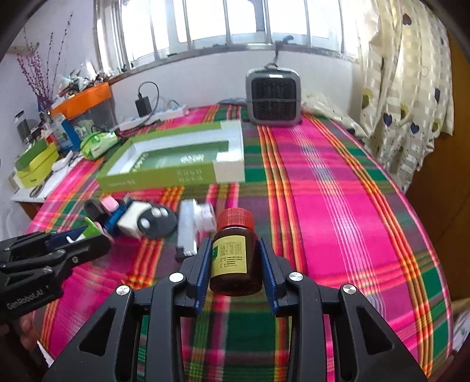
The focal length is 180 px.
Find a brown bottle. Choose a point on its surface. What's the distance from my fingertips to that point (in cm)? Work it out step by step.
Where the fingertips would meet: at (235, 247), depth: about 12.9 cm
Brown bottle: at (235, 269), depth: about 9.2 cm
Ahead = object depth - fingertip depth = 9.2 - 12.9 = -3.7 cm
Right of the fingertips: about 0.0 cm
Down from the fingertips: about 0.3 cm
Total distance = sqrt(ahead^2 + right^2 + down^2) = sqrt((-3.7)^2 + 0.0^2 + 0.3^2) = 3.7 cm
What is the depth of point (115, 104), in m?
0.597
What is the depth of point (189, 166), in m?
0.221
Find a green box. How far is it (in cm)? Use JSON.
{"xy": [203, 153], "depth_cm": 30.7}
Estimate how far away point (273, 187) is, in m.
0.227
